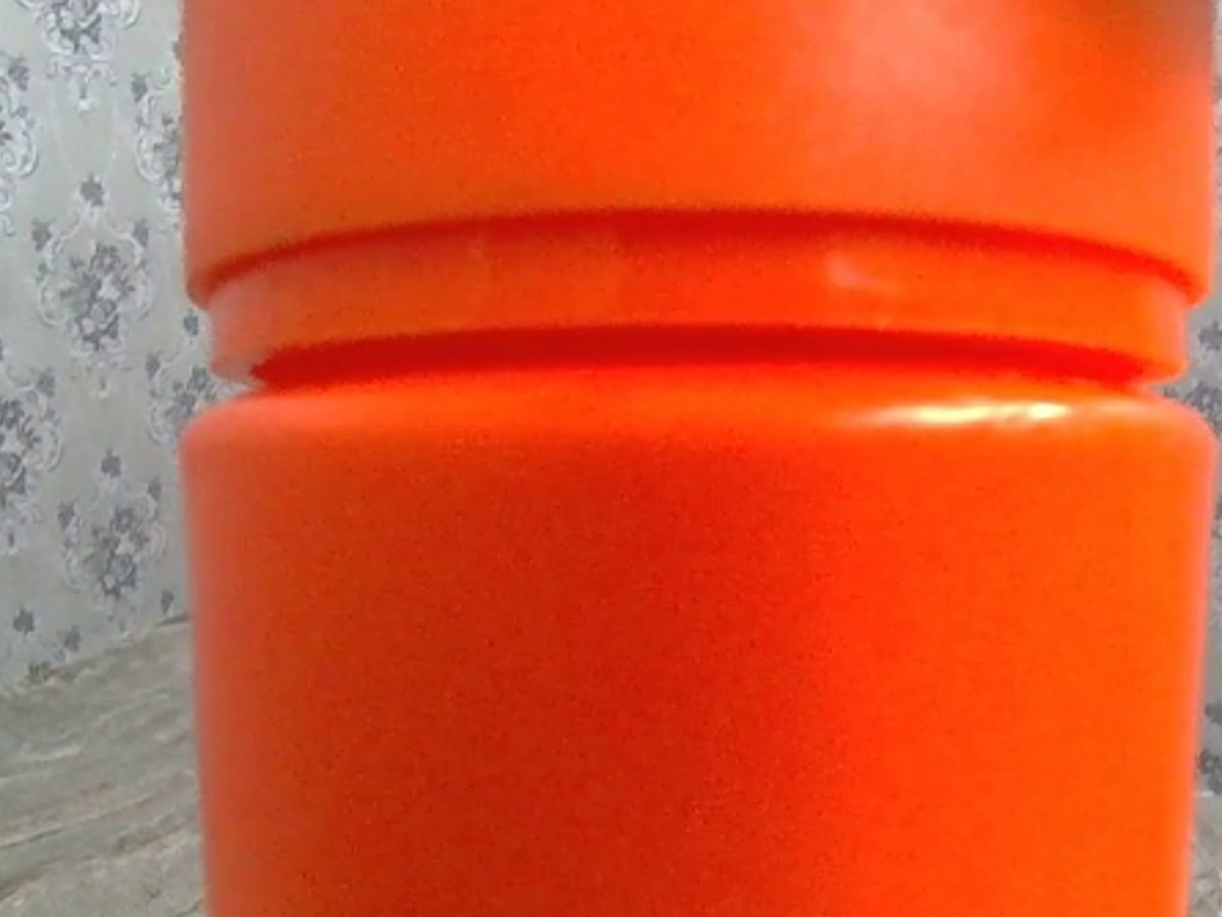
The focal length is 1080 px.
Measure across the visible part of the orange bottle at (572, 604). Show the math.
Real size ≈ 4.9 cm
Edge pixels: (196, 604), (1198, 604)
Size in the image = 1198 − 196 = 1002 px
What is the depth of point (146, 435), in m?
0.55
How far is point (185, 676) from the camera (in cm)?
51.0
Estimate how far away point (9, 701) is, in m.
0.47
